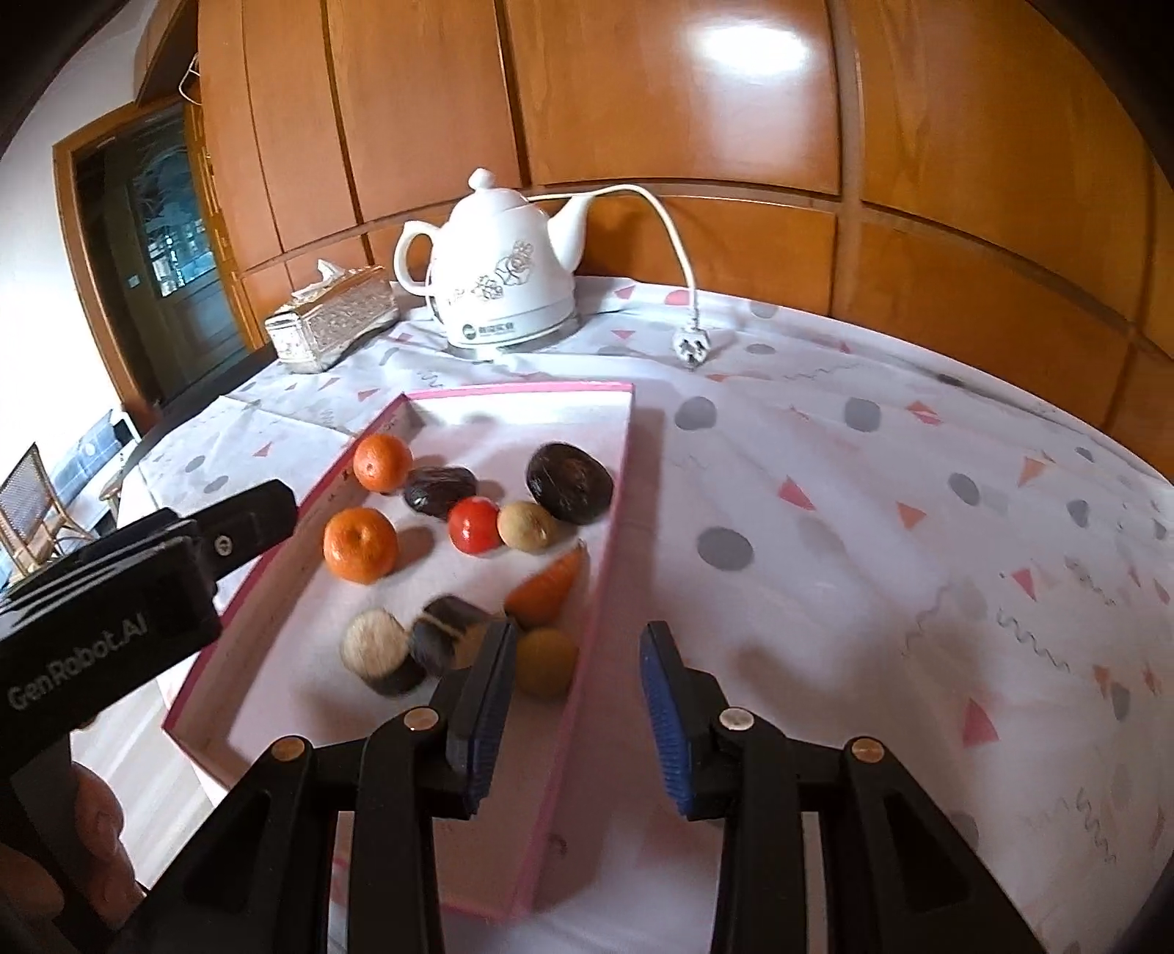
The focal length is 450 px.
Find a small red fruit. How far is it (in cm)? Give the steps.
Pixel: (475, 518)
Opposite edges: (471, 497), (476, 553)
Size in pixels = sqrt((476 - 471)^2 + (553 - 497)^2) = 56 px
Real size ≈ 2.9 cm
Distance = focal length * real size / size in pixels = 450 * 2.9 / 56 = 23.3 cm
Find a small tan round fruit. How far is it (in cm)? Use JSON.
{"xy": [548, 654], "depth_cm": 16.5}
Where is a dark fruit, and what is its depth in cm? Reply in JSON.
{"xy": [569, 481], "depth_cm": 22.9}
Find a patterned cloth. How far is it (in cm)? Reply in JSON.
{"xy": [894, 548], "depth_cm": 21.1}
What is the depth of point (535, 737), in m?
0.16
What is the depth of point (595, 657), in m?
0.18
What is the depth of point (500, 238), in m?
0.36
